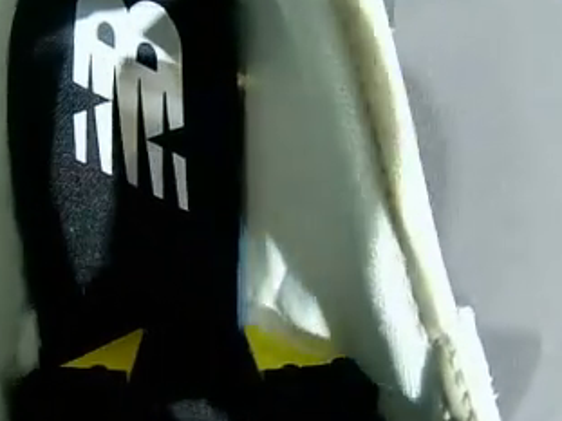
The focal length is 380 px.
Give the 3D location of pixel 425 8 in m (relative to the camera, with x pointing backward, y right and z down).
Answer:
(-0.148, 0.070, -0.088)

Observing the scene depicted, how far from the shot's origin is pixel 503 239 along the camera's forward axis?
6.61 inches

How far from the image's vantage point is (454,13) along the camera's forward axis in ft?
0.50

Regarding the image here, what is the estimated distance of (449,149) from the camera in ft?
0.51

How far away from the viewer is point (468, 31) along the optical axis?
6.11 inches

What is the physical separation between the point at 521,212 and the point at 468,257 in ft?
0.14

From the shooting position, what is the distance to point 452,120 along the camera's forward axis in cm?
15.4

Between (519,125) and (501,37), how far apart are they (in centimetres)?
4.5

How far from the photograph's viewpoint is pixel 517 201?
0.17 m

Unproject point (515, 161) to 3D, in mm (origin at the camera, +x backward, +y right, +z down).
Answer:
(-167, 121, -22)

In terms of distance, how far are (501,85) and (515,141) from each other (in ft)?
0.09

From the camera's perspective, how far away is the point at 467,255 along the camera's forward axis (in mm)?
162

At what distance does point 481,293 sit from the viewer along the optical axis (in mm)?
167

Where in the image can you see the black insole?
(123, 120)
